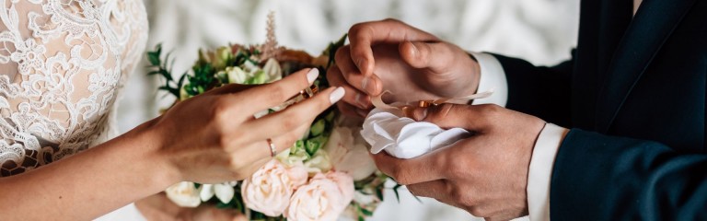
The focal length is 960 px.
The picture puts the shirt cuff at (491, 80) at a depth of 0.896 m.
